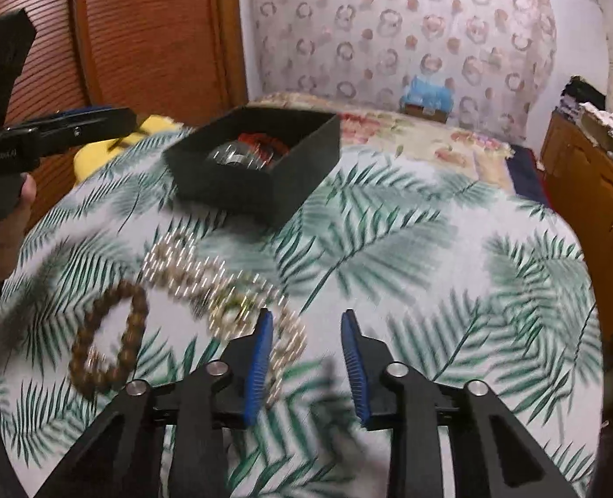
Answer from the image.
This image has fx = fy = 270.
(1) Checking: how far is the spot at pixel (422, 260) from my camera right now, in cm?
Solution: 18.5 centimetres
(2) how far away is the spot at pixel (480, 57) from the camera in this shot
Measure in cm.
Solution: 121.2 centimetres
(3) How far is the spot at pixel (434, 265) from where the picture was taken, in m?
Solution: 0.181 metres
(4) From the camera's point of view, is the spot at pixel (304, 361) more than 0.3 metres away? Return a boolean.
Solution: false
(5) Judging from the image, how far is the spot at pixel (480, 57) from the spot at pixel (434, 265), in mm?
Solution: 2015 millimetres
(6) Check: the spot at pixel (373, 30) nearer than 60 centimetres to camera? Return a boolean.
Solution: false
